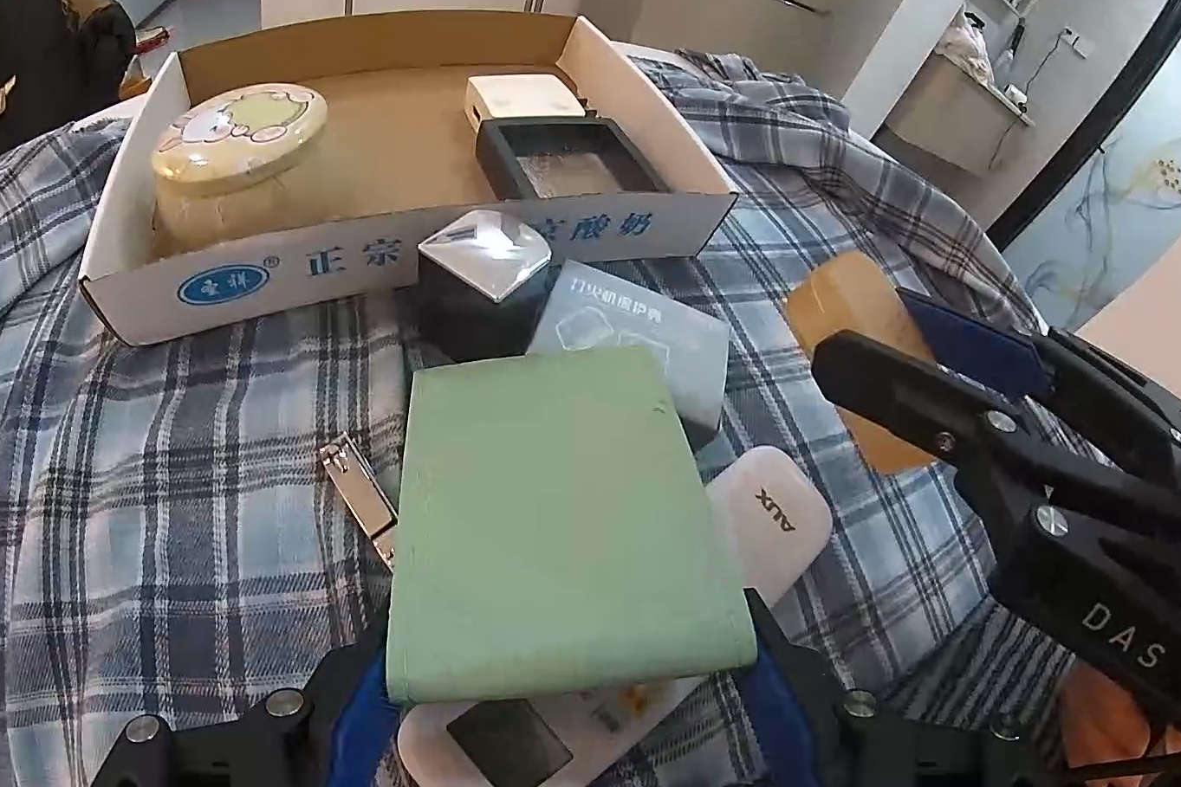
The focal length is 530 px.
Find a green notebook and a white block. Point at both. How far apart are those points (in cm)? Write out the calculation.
Green notebook: at (567, 513), depth ≈ 11.2 cm
White block: at (523, 97), depth ≈ 21.2 cm
Difference in the image plane ≈ 18.6 cm
Depth difference = 21.2 − 11.2 = 10.0 cm
Distance = √(difference in the image plane² + depth difference²) = √(18.6² + 10.0²) = 21.1 cm
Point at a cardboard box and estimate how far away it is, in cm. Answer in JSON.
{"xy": [356, 260], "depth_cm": 15.1}
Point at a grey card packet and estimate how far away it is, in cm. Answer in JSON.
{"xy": [643, 330], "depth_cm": 16.6}
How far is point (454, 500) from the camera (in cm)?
11.5
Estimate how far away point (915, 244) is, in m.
0.271
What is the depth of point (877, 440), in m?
0.121
